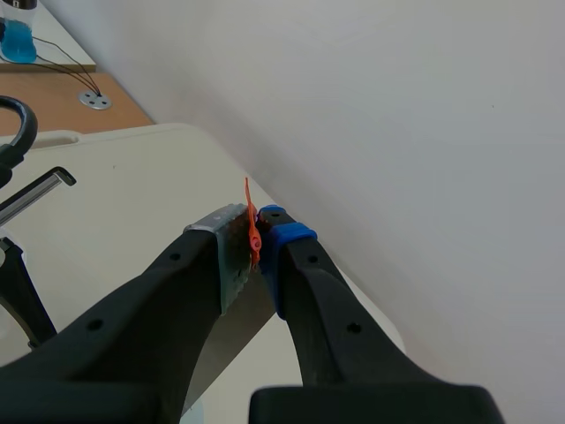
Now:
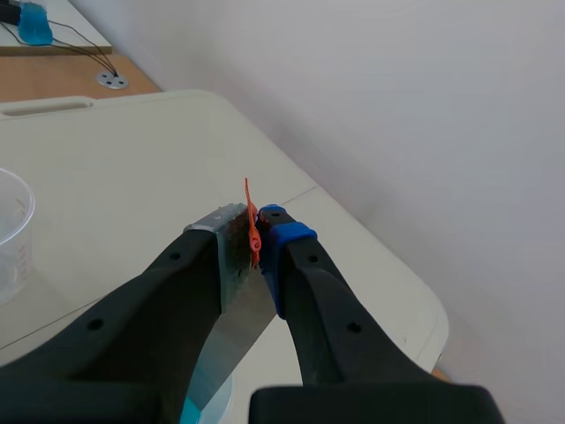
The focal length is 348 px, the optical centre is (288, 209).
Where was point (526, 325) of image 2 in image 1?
[478, 354]
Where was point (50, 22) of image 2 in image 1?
[35, 39]
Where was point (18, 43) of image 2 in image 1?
[1, 60]
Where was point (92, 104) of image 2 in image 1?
[77, 139]
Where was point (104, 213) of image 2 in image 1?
[87, 251]
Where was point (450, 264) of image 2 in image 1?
[412, 295]
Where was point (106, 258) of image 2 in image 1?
[88, 297]
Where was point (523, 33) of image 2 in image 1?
[477, 96]
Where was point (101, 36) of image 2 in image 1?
[86, 54]
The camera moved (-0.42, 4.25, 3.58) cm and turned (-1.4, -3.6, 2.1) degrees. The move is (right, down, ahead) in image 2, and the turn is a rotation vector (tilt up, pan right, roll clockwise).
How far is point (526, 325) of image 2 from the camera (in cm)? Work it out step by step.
In image 1: (478, 354)
Lens distortion: small
Corrected for the turn = (478, 354) rotated by (1.4, 3.6, -2.1) degrees = (511, 342)
Parallax in y = 342 - 325 = 17 px
Pixels from centre = 342 - 209 = 133 px
Depth = (focal length * move down - pixels from centre * move ahead) / parallax = (348 * 4.25 - 133 * 3.58) / 17 = (1479 - 476.14) / 17 = 1002.86 / 17 = 59.0 cm
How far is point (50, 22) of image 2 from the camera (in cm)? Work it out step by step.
In image 1: (35, 39)
Lens distortion: small
Corrected for the turn = (35, 39) rotated by (1.4, 3.6, -2.1) degrees = (58, 45)
Parallax in y = 45 - 22 = 23 px
Pixels from centre = 45 - 209 = -164 px
Depth = (focal length * move down - pixels from centre * move ahead) / parallax = (348 * 4.25 - (-164) * 3.58) / 23 = (1479 - (-587.12)) / 23 = 2066.12 / 23 = 89.8 cm
